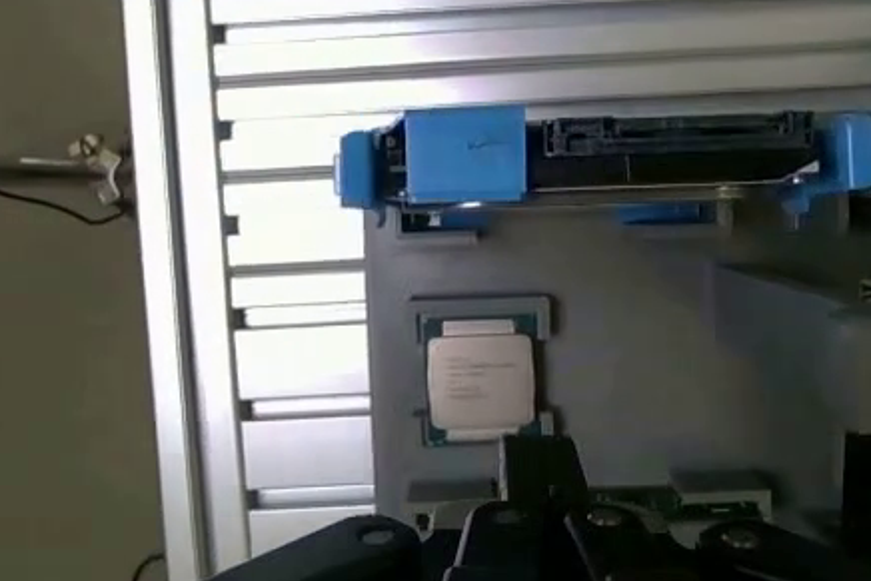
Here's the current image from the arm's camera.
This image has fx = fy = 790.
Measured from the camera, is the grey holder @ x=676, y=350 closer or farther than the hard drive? farther
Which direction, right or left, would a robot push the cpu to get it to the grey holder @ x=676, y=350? right
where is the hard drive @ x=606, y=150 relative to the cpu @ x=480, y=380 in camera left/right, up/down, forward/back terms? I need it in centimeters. right 2.7cm, then up 7.5cm, then back 13.7cm
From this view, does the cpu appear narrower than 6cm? yes
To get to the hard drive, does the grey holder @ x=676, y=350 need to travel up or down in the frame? up
